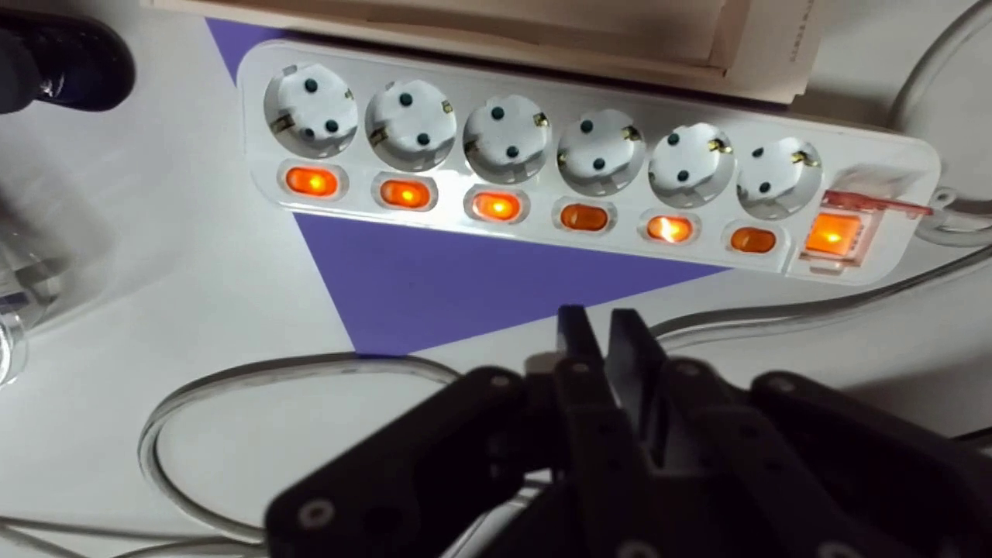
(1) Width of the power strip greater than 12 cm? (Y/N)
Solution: N
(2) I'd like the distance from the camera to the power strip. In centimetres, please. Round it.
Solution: Approx. 26 cm
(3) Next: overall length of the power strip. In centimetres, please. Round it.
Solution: Approx. 31 cm
